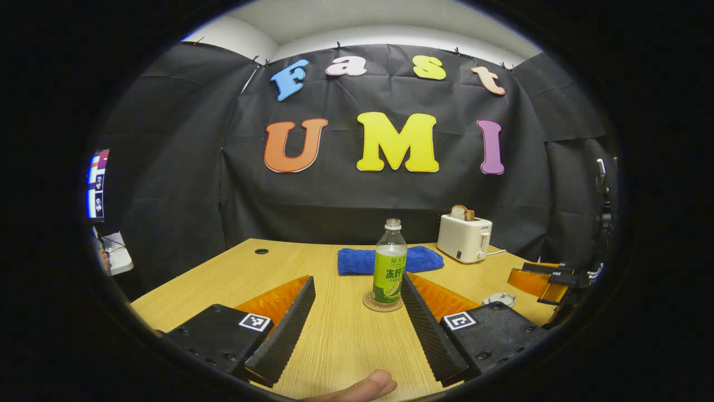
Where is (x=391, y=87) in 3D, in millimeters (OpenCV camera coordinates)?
(163, -617, 641)

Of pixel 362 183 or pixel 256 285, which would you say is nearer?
pixel 256 285

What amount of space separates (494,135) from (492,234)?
21.36 inches

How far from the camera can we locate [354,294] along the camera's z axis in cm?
35.1

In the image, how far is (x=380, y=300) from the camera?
302 mm

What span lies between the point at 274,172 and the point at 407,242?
2.156 feet

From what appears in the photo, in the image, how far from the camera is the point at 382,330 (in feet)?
0.747

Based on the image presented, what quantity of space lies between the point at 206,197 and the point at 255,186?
0.262m

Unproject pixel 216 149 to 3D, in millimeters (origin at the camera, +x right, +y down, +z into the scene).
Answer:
(-680, -306, 629)

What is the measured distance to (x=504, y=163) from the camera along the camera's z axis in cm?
60.9

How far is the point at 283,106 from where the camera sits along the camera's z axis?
687 mm

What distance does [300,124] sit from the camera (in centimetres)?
68.7

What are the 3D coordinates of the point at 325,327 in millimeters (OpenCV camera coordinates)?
(-53, 235, 232)

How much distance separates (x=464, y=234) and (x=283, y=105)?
0.973 meters

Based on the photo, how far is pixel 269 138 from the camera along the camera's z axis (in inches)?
27.16

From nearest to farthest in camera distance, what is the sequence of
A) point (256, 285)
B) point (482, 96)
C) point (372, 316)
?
point (372, 316)
point (256, 285)
point (482, 96)

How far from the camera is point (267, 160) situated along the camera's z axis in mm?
696

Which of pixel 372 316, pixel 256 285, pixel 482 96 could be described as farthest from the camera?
pixel 482 96

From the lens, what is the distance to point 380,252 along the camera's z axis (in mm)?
295

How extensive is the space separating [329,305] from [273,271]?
21.9 cm

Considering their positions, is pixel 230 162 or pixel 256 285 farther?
pixel 230 162

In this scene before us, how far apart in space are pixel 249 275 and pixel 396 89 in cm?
97.9

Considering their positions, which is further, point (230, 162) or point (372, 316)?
point (230, 162)
